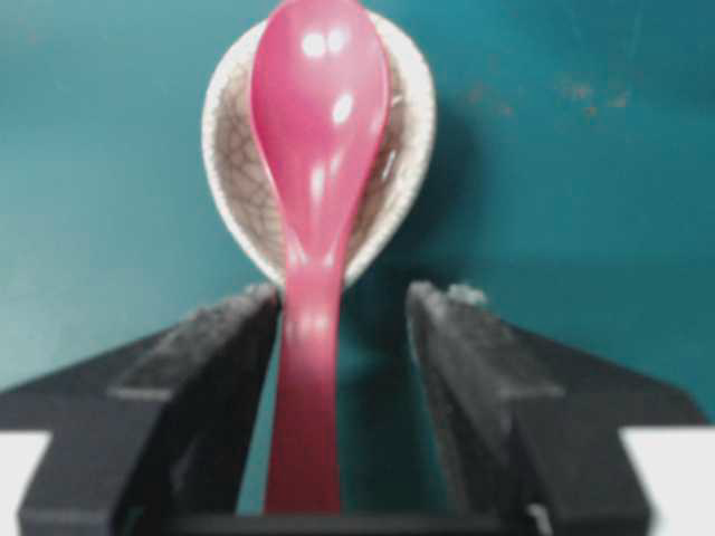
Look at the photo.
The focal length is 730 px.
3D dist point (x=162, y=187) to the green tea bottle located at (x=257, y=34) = not visible
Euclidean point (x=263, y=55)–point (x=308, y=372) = 0.09 m
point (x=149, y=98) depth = 0.23 m
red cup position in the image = not visible
